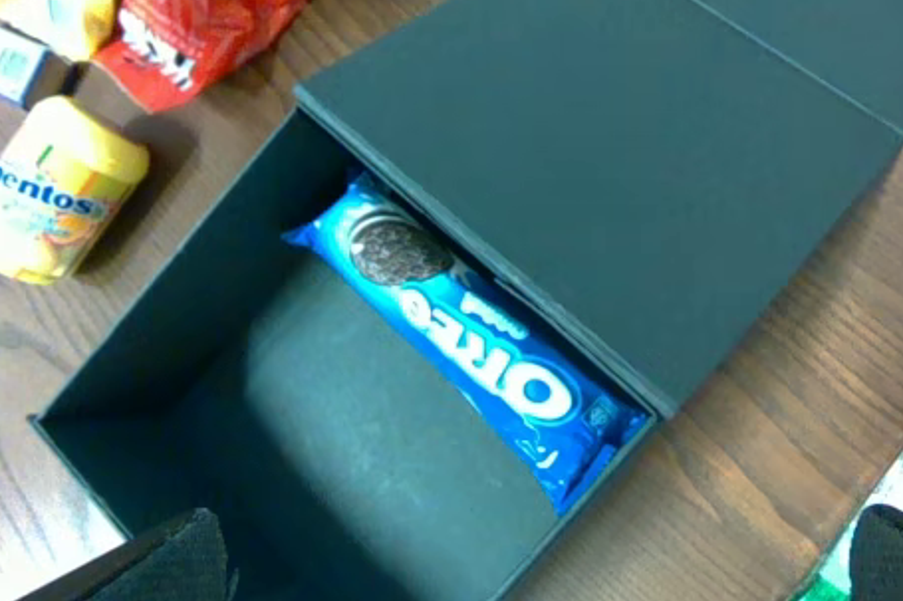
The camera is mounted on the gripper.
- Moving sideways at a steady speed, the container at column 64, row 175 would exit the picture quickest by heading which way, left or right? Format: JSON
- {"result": "left"}
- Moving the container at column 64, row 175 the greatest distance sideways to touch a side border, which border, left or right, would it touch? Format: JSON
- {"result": "right"}
